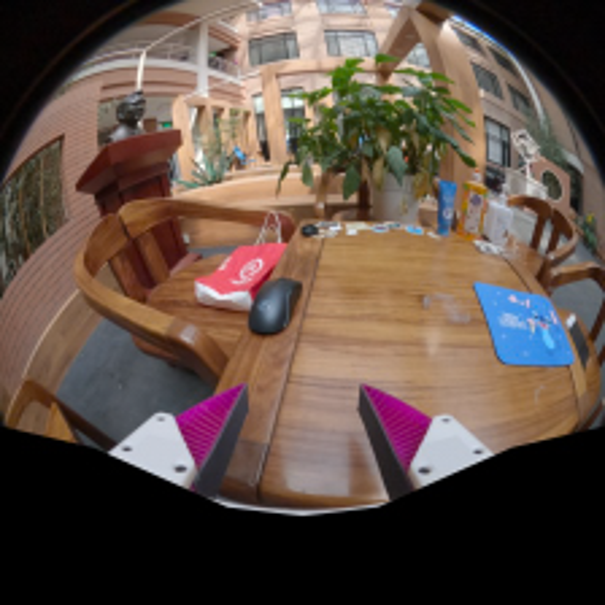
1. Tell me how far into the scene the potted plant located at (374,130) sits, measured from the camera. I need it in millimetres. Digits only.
747
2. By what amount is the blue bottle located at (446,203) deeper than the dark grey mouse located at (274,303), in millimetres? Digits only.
176
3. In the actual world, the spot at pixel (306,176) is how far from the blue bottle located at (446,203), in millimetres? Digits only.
727
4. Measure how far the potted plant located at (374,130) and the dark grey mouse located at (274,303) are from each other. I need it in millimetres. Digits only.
879
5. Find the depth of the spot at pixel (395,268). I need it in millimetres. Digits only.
442
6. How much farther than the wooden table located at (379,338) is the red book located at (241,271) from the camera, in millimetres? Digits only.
437
